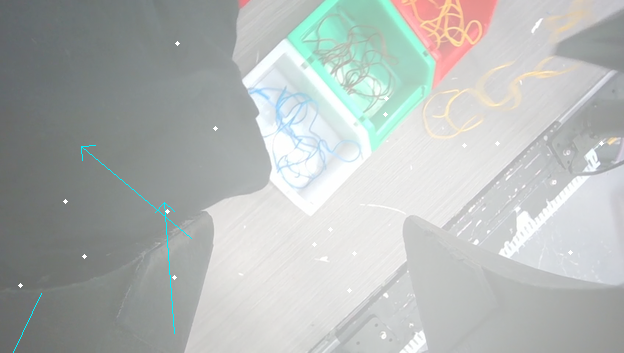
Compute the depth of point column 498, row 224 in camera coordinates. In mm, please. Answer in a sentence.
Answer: Seen from the camera, point column 498, row 224 lies at a depth of 538 mm.
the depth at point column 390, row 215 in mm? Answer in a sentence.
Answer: From the viewpoint of this photo, point column 390, row 215 is 489 mm away.
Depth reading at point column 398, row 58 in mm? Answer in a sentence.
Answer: From the lens, point column 398, row 58 is about 414 mm away.
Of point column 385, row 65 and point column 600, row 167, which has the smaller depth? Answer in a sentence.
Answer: Looking at point column 385, row 65 and point column 600, row 167, the camera sits closer to point column 385, row 65.
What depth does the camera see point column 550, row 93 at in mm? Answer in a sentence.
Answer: Looking through the camera, point column 550, row 93 is about 527 mm away.
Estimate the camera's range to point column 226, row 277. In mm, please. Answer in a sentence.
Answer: The estimated depth of point column 226, row 277 from the camera is 443 mm.
